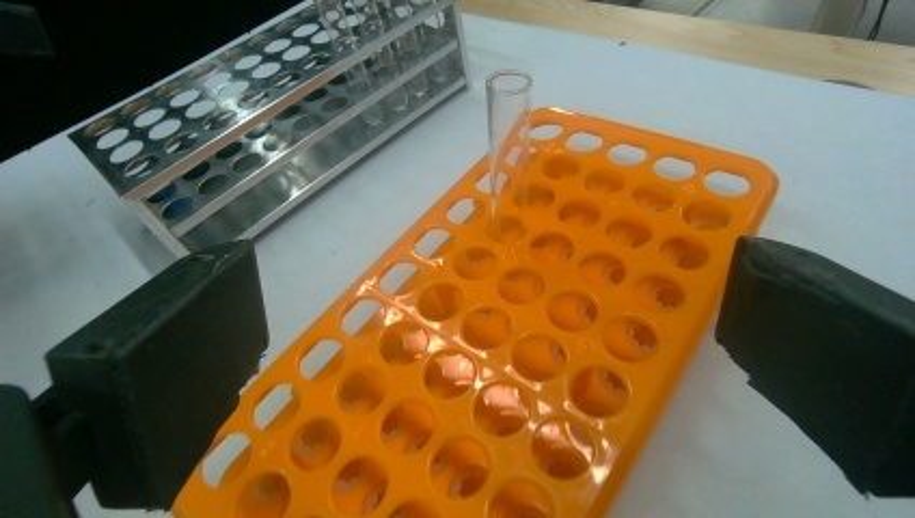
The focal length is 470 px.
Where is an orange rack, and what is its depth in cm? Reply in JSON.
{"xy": [462, 400], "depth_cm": 15.6}
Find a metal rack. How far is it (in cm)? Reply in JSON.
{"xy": [182, 169], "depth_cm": 24.4}
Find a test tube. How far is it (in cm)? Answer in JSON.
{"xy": [510, 83], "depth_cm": 15.3}
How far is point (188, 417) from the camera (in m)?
0.068
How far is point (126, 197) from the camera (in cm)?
23.2
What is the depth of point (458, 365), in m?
0.166
